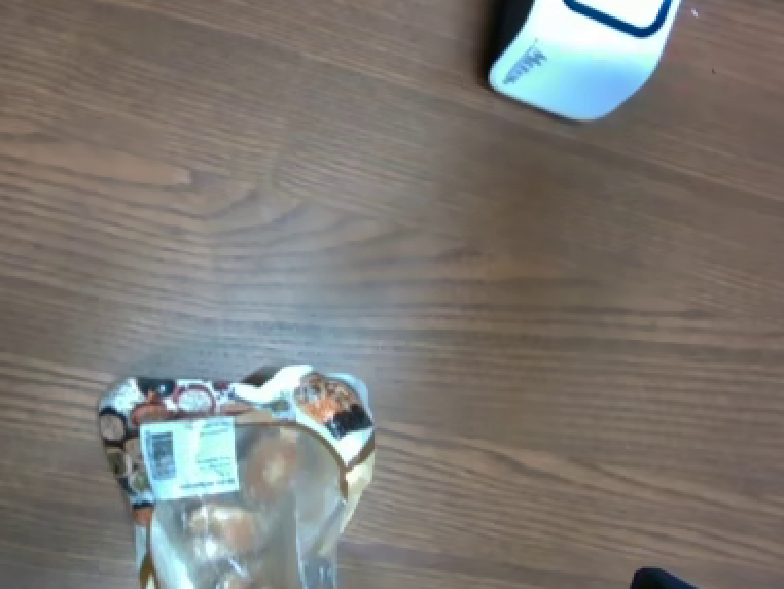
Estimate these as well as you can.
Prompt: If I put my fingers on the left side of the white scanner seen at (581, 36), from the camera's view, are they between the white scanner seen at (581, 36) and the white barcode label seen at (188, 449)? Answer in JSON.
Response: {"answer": "yes"}

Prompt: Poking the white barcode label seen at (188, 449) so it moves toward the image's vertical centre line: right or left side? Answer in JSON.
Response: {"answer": "left"}

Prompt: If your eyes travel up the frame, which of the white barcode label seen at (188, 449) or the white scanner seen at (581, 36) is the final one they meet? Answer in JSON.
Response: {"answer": "the white scanner"}

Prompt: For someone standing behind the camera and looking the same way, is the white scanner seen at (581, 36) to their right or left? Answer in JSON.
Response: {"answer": "right"}

